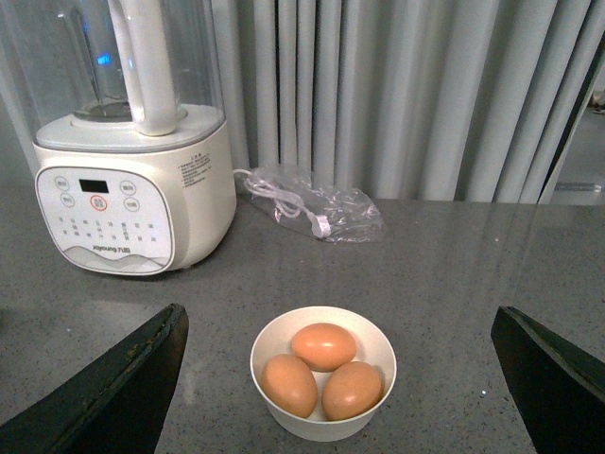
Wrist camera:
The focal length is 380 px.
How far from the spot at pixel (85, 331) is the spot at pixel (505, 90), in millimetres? The spot at pixel (85, 331) lies at a distance from the spot at pixel (505, 90) of about 657 millimeters.
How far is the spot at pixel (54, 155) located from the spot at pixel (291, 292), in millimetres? From the spot at pixel (54, 155) to the spot at pixel (291, 292) it is 292 millimeters.
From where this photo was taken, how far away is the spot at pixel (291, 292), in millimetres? Seen from the camera, the spot at pixel (291, 292) lies at a depth of 449 millimeters.
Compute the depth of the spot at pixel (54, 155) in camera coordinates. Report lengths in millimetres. From where the picture was taken, the spot at pixel (54, 155) is about 382 millimeters away.
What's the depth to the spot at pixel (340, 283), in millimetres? The spot at pixel (340, 283) has a depth from the camera of 466 millimeters.
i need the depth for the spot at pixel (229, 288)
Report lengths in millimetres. The distance from the camera to the spot at pixel (229, 288) is 454 millimeters.
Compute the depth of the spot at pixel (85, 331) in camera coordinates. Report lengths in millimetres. From the look of it, the spot at pixel (85, 331) is 392 millimeters from the camera.
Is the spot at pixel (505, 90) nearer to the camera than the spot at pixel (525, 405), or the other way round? Looking at the spot at pixel (525, 405) and the spot at pixel (505, 90), what sits nearer the lens is the spot at pixel (525, 405).
